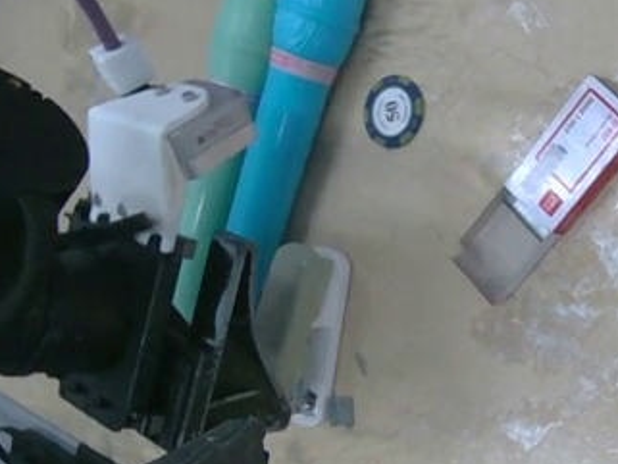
Between the spot at pixel (451, 345) and the spot at pixel (324, 384), how far is it?
1) 32 millimeters
2) 52 millimeters
3) 83 millimeters
4) 134 millimeters
Answer:
3) 83 millimeters
whether the spot at pixel (426, 409) is farther from the viewer than the spot at pixel (576, 357)
1) Yes
2) No
Answer:
1) Yes
Depth estimate for the spot at pixel (411, 295), please.
1) 1089 millimeters
2) 302 millimeters
3) 710 millimeters
4) 463 millimeters
Answer:
4) 463 millimeters
